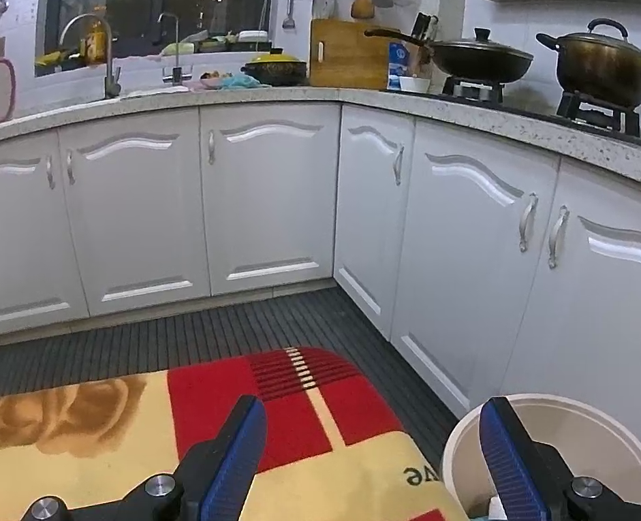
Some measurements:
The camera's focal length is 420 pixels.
Point 28,223 and the blanket at 310,513 sit about 1.309 metres from each other.
The camera's distance to the blanket at 310,513 comes out to 0.255 metres.
The picture puts point 95,384 at a depth of 0.373 metres.
Looking through the camera, point 28,223 is about 1.114 metres away.
The camera sees point 231,154 at a depth of 1.294 metres.
Of the pair point 492,53 and point 326,246, the one farther out is point 326,246.
The range from the camera to point 214,362 is 0.416 metres.
